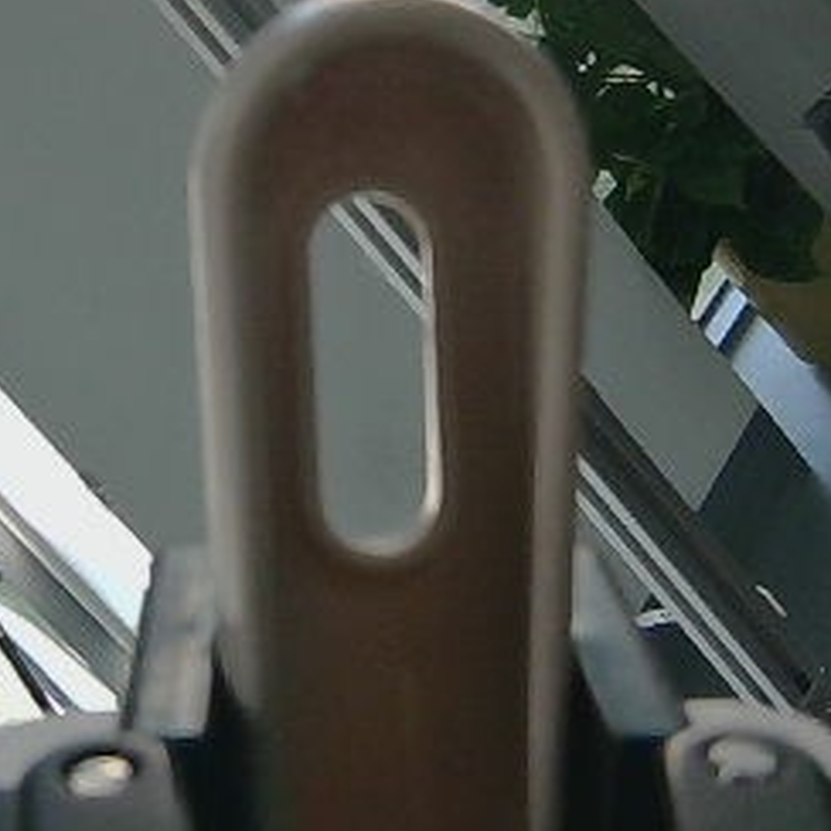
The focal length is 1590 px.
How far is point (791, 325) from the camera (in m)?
2.41
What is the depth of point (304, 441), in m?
0.12
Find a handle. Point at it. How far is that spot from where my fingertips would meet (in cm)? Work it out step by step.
Where the fingertips would meet: pixel (383, 614), depth ≈ 15.9 cm
Handle: pixel (396, 676), depth ≈ 12.4 cm
Forward = object depth - fingertip depth = 12.4 - 15.9 = -3.5 cm
Right of the fingertips ≈ -0.1 cm
Down from the fingertips ≈ -0.4 cm
Distance = √(forward² + right² + down²) = √((-3.5)² + (-0.1)² + (-0.4)²) = 3.5 cm
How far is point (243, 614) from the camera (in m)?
0.13
